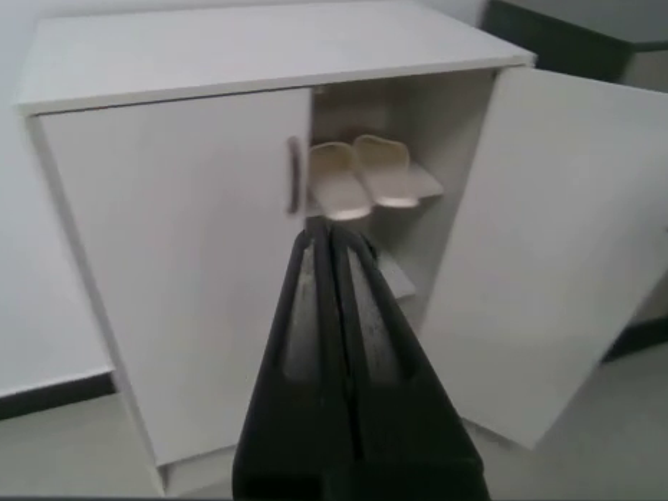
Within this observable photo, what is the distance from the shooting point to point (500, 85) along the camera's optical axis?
57.0 cm

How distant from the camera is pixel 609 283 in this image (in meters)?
0.666

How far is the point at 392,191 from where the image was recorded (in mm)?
689

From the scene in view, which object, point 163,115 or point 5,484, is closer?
point 163,115

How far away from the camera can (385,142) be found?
2.435ft

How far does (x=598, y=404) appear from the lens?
1.214 meters

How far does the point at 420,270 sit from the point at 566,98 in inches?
15.35

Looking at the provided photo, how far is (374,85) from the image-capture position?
0.825 metres

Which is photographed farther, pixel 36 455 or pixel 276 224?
pixel 36 455

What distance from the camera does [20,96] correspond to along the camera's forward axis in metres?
0.364

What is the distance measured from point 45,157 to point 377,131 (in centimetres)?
60.5

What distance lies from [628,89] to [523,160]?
128mm

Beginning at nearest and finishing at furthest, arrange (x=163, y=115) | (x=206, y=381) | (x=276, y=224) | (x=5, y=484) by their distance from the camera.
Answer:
(x=163, y=115) → (x=276, y=224) → (x=206, y=381) → (x=5, y=484)

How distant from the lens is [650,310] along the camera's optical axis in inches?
45.63

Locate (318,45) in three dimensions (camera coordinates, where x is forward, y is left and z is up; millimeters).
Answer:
(522, 19, 228)

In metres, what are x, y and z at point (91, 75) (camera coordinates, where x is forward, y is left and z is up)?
(0.412, 0.223, 0.162)

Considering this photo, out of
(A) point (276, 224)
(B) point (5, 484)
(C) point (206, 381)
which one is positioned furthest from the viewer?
(B) point (5, 484)

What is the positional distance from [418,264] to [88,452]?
79.3cm

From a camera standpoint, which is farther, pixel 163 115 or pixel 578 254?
pixel 578 254

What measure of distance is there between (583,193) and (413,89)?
31.5 centimetres

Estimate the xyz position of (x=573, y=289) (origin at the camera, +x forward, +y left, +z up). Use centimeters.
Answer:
(69.1, -33.6, -5.5)

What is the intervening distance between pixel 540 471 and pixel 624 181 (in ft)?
2.473

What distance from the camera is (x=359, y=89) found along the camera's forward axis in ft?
2.688
